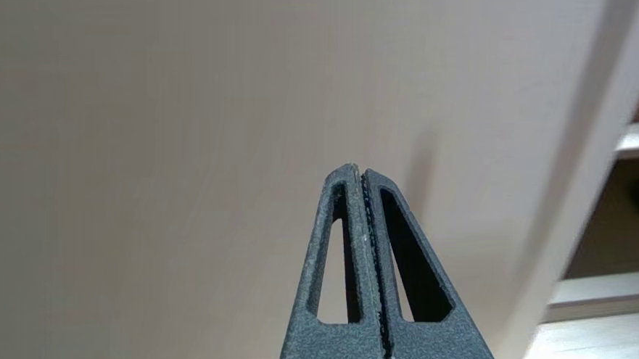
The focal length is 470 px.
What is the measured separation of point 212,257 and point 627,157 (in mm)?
586

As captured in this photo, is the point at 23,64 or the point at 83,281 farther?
the point at 83,281

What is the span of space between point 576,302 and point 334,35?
30.85 inches

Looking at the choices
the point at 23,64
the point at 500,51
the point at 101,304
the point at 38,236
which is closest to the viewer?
the point at 23,64

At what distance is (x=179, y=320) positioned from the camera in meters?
0.60

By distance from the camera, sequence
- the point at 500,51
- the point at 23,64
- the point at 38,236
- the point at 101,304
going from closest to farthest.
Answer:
the point at 23,64 → the point at 500,51 → the point at 38,236 → the point at 101,304

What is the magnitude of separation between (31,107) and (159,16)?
14.2cm

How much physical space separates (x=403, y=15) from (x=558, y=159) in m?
0.26

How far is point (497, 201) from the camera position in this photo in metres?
0.55

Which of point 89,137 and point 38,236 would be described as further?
point 38,236

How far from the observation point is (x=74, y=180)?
451mm

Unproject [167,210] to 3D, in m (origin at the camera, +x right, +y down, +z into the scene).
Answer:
(-0.159, 0.033, 0.489)

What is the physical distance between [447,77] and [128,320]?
47.8cm

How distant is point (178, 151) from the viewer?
1.467ft

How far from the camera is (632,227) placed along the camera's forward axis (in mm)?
1026

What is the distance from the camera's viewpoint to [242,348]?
656mm

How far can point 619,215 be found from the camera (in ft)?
3.46

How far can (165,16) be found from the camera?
1.222ft

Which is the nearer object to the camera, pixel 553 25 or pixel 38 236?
pixel 553 25

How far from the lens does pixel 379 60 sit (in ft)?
1.38

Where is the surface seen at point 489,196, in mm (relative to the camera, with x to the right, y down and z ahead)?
(195, 21, 543)

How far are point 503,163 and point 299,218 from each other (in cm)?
22.9

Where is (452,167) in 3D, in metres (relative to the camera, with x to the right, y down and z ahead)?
(0.143, -0.012, 0.507)
